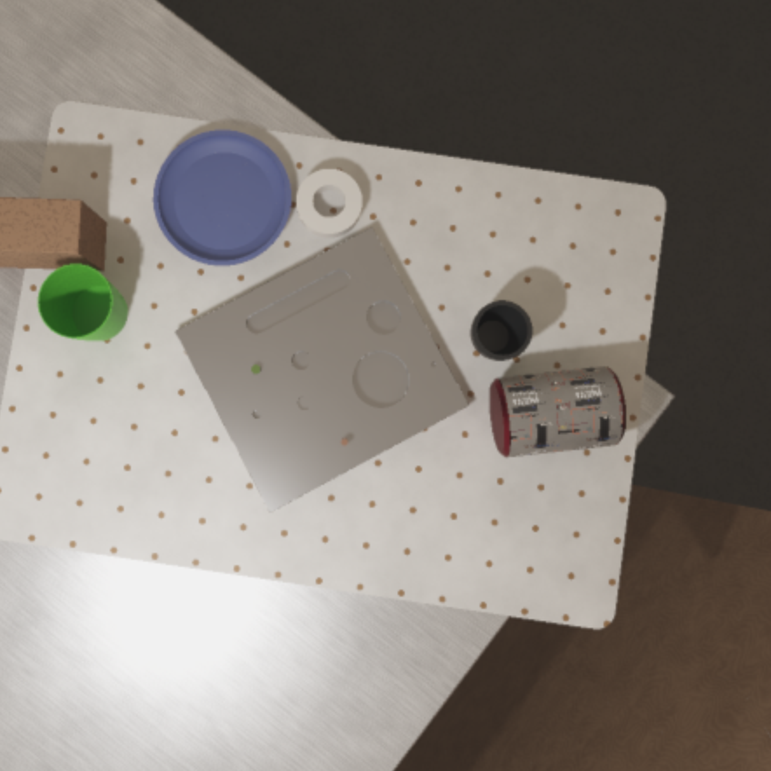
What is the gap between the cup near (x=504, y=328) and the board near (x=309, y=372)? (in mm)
About 30 millimeters
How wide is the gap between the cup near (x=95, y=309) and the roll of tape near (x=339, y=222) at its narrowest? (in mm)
About 185 millimeters
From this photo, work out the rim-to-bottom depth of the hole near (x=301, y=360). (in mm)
About 8 millimeters
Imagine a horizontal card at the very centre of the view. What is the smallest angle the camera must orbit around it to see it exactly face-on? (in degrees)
About 4°
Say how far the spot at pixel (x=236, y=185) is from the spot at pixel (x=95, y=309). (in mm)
About 183 millimeters
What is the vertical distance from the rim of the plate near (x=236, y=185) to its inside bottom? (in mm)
About 12 millimeters
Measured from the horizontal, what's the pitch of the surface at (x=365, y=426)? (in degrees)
About 0°
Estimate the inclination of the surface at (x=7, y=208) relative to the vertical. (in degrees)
About 90°
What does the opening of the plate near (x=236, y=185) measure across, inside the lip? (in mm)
About 124 millimeters
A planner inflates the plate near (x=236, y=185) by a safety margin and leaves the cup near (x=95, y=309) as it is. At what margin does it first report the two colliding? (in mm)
About 67 millimeters
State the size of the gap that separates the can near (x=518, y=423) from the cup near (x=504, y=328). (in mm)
About 15 millimeters
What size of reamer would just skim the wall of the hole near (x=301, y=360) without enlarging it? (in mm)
About 18 millimeters
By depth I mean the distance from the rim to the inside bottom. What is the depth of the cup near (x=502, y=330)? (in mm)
About 50 millimeters
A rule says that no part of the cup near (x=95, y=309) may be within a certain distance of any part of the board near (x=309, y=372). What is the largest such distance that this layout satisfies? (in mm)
About 49 millimeters
